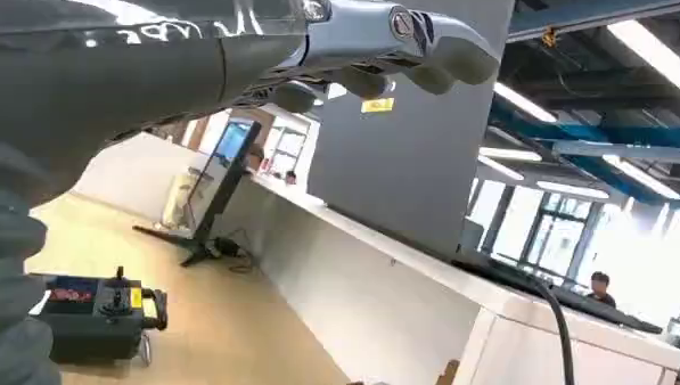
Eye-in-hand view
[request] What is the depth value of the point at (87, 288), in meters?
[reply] 0.651
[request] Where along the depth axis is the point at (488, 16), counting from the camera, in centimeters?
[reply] 38.1
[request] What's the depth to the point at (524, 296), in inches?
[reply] 14.3
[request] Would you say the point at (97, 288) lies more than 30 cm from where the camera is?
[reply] yep
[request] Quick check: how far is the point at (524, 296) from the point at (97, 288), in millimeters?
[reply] 545
